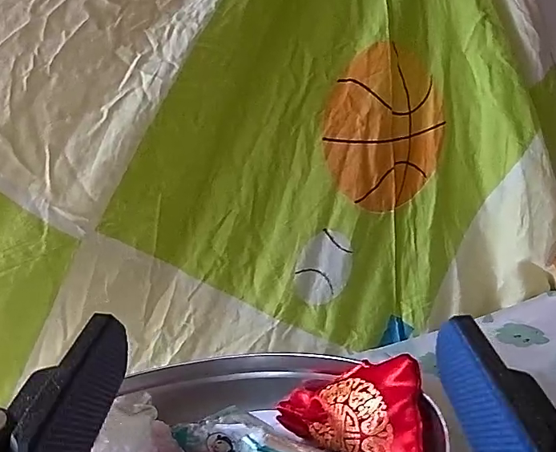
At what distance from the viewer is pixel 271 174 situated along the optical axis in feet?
1.519

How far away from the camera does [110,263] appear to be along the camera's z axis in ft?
1.419

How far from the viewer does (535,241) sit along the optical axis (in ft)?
1.564

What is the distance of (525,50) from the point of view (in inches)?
18.49

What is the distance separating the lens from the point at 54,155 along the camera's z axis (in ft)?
1.295

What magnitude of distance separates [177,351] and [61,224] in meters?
0.165

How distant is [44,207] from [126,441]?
23.7cm

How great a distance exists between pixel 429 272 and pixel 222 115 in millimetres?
263

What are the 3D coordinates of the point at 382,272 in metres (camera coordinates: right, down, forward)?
(0.105, 0.047, 0.489)

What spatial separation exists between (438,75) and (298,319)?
0.286 meters

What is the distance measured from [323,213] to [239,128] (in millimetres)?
113

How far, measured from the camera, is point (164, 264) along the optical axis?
0.452 meters

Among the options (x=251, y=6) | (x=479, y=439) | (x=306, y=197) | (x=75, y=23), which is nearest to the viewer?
(x=479, y=439)

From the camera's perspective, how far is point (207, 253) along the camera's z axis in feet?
1.510

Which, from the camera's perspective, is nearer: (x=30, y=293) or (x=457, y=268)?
(x=30, y=293)

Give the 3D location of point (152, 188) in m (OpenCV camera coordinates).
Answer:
(-0.112, -0.032, 0.431)

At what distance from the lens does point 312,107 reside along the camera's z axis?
0.462m

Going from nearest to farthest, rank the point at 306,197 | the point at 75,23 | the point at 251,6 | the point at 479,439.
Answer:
1. the point at 479,439
2. the point at 75,23
3. the point at 251,6
4. the point at 306,197

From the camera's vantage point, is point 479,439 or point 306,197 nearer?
point 479,439

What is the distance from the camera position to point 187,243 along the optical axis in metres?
0.455

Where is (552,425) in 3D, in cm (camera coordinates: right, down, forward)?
(4.8, 3.6, 7.2)

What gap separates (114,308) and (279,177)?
7.88 inches
